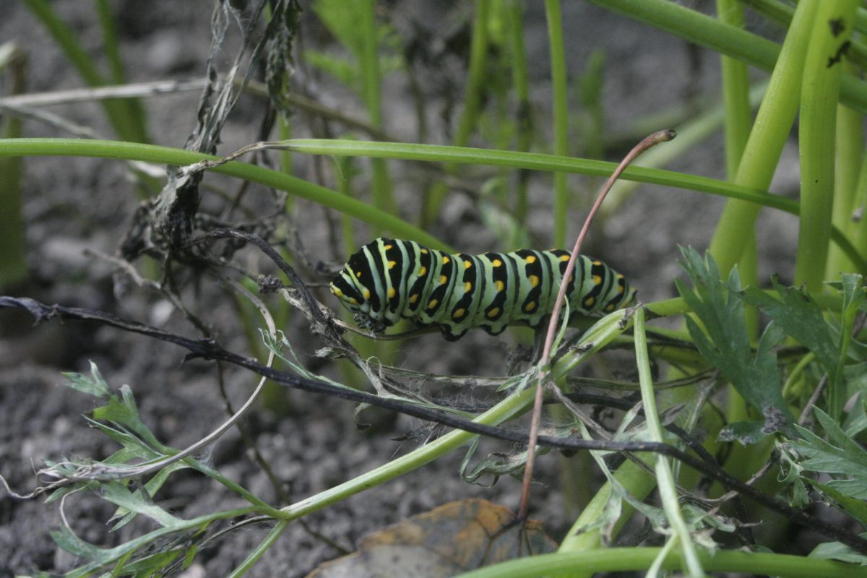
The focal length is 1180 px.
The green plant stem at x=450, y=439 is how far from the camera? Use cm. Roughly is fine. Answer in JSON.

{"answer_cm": 14}

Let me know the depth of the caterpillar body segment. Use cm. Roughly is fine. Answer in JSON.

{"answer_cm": 16}

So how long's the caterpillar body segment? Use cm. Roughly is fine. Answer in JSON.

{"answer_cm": 4}

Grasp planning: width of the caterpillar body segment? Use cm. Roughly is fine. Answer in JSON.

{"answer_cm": 1}

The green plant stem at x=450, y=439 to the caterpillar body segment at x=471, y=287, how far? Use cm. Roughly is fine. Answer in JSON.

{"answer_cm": 3}

